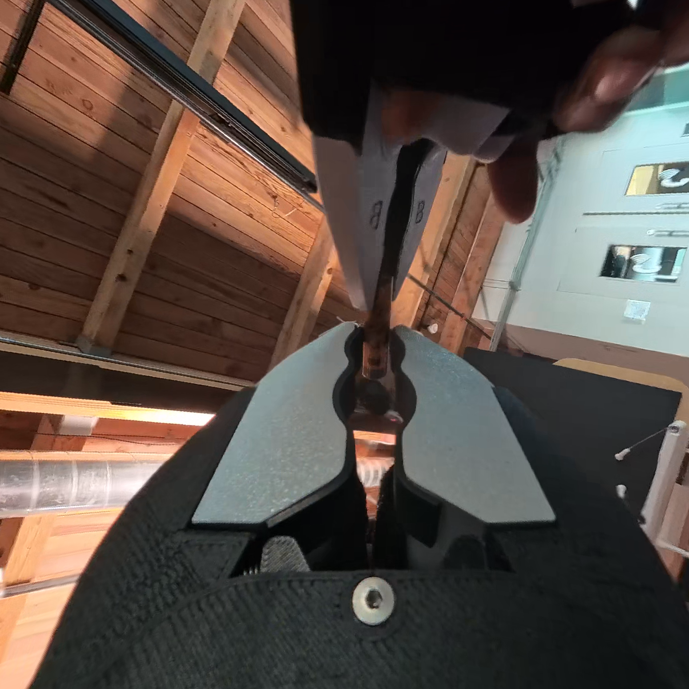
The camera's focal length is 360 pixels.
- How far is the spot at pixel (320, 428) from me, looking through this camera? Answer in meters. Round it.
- About 0.08 meters
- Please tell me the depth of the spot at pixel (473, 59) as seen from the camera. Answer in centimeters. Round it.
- About 7 centimeters
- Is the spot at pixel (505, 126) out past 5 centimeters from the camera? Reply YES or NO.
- YES
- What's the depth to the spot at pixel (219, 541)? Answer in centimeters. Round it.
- About 6 centimeters
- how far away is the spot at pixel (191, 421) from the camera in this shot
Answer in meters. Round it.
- About 1.56 meters
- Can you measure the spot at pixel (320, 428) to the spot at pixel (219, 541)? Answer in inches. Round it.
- About 1 inch
